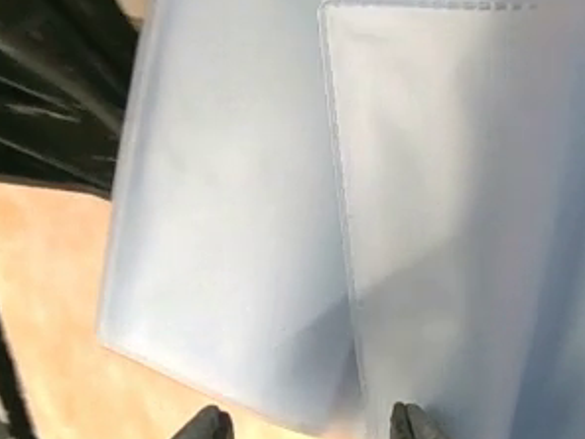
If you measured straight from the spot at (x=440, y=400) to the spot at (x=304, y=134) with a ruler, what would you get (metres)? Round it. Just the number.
0.05
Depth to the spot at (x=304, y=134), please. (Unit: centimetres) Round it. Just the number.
15
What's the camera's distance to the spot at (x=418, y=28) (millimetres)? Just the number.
124
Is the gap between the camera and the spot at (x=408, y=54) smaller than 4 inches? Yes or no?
No.
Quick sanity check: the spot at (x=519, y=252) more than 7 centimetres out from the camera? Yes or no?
Yes.
